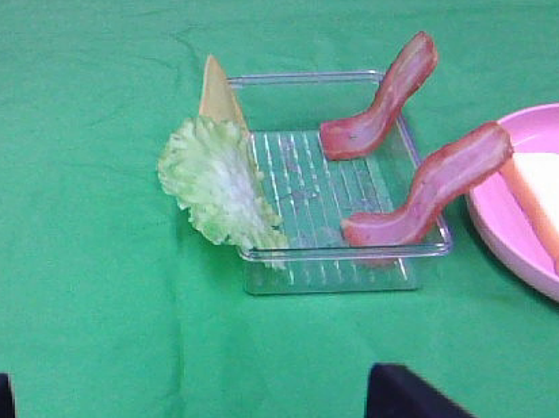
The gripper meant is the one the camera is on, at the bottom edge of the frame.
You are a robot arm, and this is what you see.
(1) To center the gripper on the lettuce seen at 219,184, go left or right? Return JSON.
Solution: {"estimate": "right"}
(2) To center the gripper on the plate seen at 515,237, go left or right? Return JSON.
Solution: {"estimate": "right"}
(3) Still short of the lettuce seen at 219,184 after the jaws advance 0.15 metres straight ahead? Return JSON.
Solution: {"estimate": true}
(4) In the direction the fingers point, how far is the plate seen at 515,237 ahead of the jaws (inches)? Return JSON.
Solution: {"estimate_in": 13.4}
